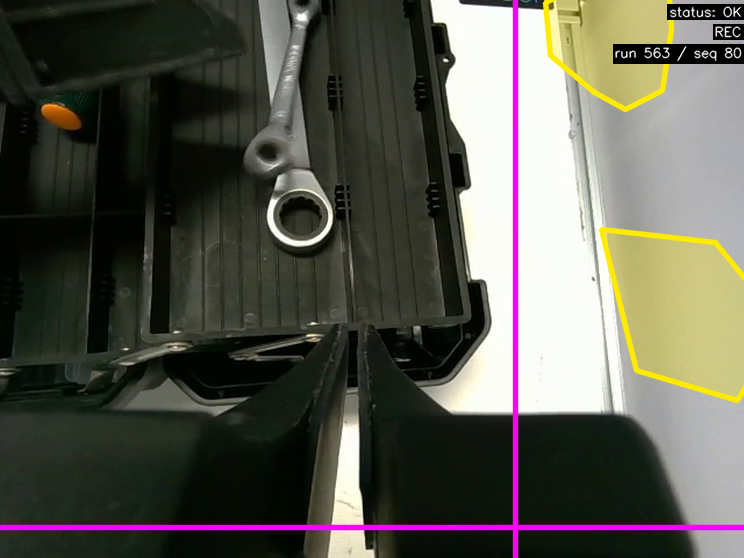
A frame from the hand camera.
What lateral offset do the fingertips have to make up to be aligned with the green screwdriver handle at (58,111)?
189 mm to the left.
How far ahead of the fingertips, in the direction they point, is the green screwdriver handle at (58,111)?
177 mm.
